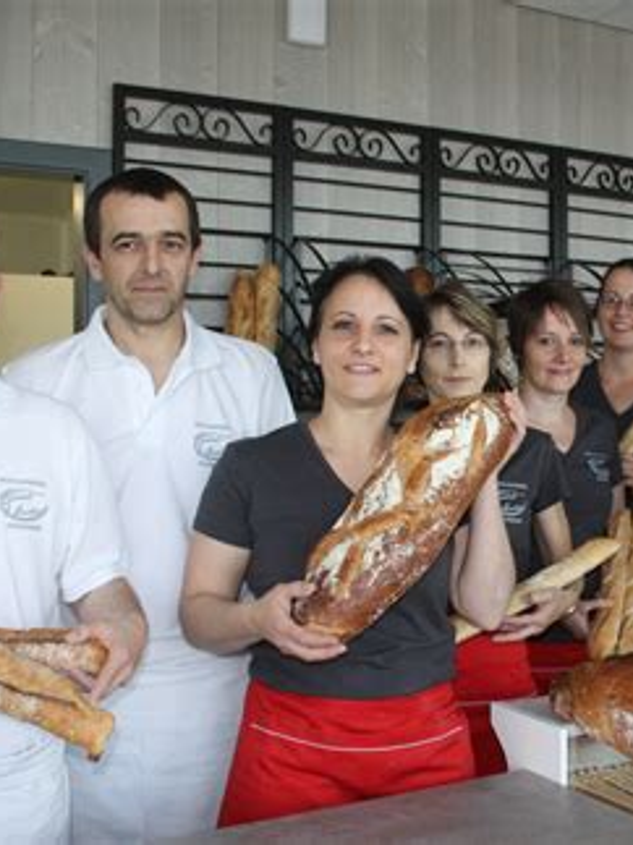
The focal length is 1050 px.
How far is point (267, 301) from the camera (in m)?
2.907
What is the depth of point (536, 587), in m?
1.789
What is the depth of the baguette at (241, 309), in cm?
293.6
